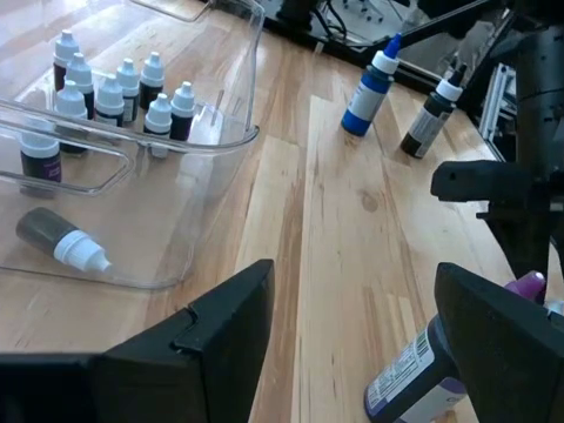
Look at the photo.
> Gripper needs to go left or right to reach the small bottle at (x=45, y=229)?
Left
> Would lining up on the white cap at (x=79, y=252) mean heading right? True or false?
False
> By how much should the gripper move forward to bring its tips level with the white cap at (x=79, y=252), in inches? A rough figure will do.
3 inches
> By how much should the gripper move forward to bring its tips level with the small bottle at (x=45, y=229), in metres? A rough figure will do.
0.08 metres
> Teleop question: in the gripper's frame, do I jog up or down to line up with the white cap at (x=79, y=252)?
Down
